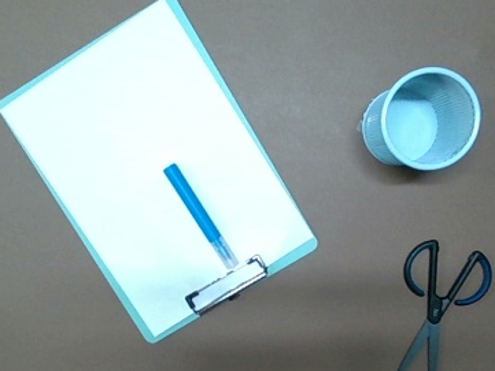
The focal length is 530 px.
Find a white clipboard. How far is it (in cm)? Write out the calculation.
Location: (114, 133)
Edge pixels: (83, 48), (239, 295)
Size in pixels = √((239 - 83)² + (295 - 48)²) = 292 px
Actual size ≈ 31.0 cm
Distance from the camera = focal length × actual size / size in pixels = 530 × 31.0 / 292 = 56.3 cm
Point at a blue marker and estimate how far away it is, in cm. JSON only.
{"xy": [196, 212], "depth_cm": 56.4}
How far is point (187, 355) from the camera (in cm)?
60.3
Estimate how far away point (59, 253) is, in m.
0.587
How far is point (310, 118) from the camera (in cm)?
56.7
